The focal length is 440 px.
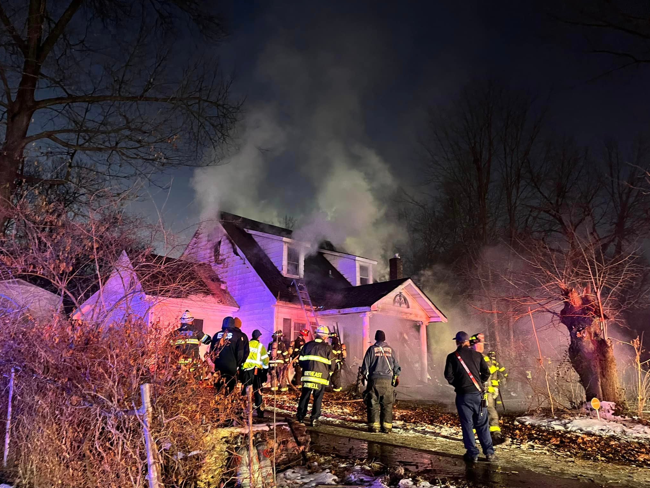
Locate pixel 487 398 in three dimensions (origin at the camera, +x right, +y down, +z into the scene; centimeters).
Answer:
(244, 232, 654)

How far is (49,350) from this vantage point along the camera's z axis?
4.42 m

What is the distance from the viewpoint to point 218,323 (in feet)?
53.8

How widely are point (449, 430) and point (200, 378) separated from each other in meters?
5.05

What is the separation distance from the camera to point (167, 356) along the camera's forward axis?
423cm

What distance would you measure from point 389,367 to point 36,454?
5.30 meters

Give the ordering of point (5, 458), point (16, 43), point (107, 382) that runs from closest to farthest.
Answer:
point (107, 382) → point (5, 458) → point (16, 43)

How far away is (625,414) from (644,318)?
16.6 meters

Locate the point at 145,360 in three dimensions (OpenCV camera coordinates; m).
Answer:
(-1.74, 1.13, 4.23)

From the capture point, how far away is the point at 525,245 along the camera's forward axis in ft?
61.8

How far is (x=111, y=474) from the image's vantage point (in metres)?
3.55

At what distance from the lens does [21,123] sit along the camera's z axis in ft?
32.6

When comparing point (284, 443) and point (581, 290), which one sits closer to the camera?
point (284, 443)

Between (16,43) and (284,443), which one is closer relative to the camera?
(284,443)

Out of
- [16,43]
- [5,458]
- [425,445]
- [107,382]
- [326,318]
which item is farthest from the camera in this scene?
[326,318]

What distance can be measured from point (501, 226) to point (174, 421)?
21.1 metres

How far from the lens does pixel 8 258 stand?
7.38m

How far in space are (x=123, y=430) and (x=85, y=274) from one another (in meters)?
17.3

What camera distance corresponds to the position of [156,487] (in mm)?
3075

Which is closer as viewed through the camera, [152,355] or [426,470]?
[152,355]

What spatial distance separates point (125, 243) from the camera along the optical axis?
857 cm

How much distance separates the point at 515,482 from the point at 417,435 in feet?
8.64

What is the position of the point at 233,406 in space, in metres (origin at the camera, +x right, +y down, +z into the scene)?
(-0.97, 1.71, 4.60)
